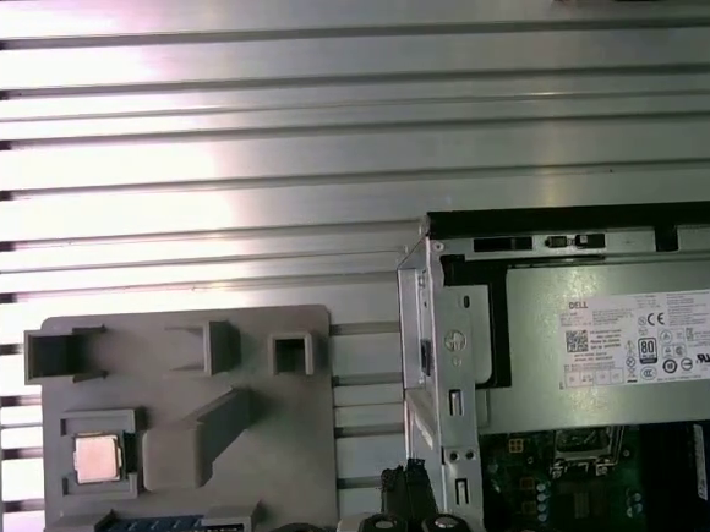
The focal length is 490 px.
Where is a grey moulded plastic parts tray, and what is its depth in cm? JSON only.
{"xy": [187, 421], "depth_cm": 24.9}
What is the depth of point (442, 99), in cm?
39.0
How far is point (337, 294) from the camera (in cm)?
38.1
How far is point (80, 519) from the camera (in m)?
0.349
